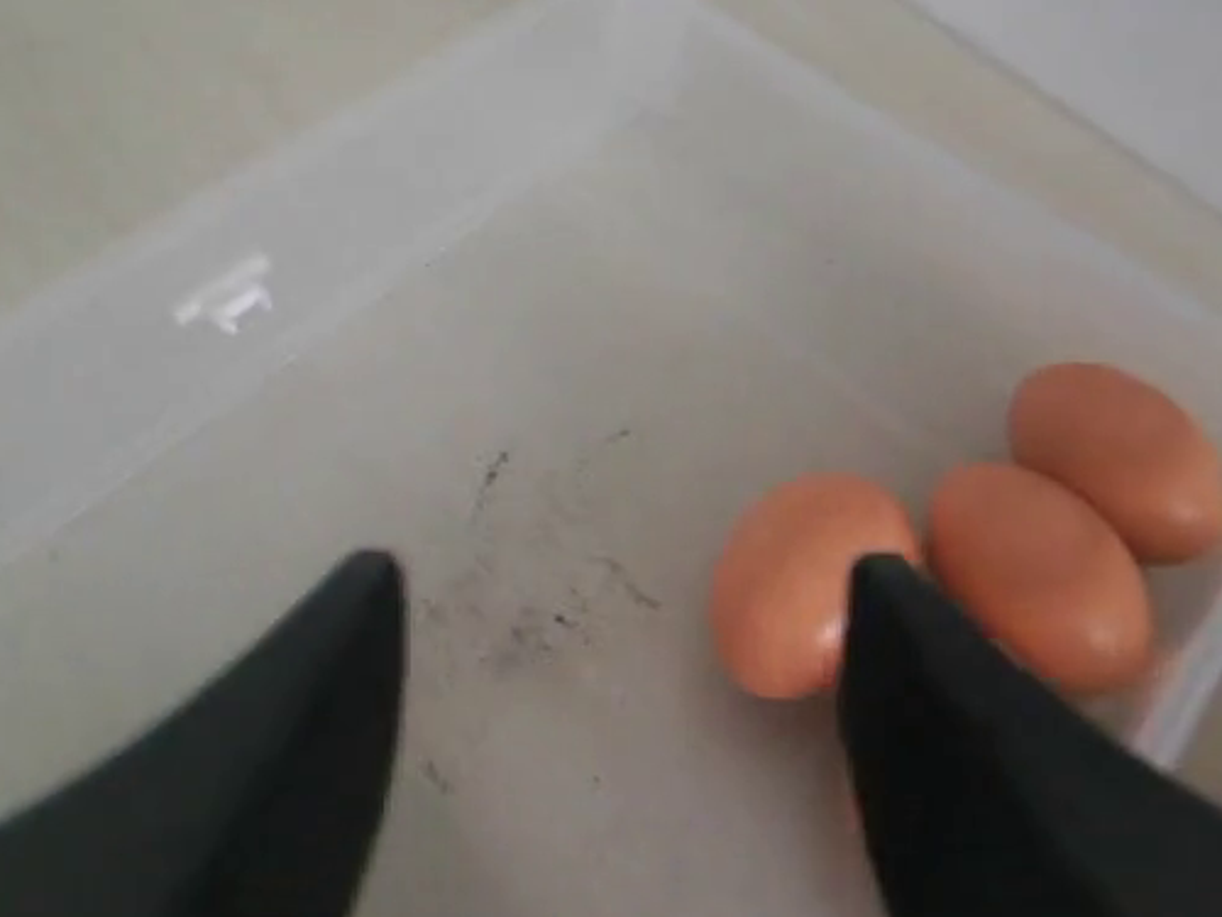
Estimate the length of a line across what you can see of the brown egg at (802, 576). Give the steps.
Real size: about 5.8 cm
Endpoints: (733, 677), (868, 483)
Apparent size = sqrt((868 - 733)^2 + (677 - 483)^2) = 236 px
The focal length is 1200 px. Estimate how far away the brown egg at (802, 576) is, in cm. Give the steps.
Depth = focal length * real size / apparent size = 1200 * 5.8 / 236 = 29.5 cm
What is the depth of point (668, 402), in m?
0.356
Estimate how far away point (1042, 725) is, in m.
0.086
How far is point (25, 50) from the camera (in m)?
0.446
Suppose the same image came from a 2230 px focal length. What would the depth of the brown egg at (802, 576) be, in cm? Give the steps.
Depth = focal length * real size / apparent size = 2230 * 5.8 / 236 = 54.8 cm
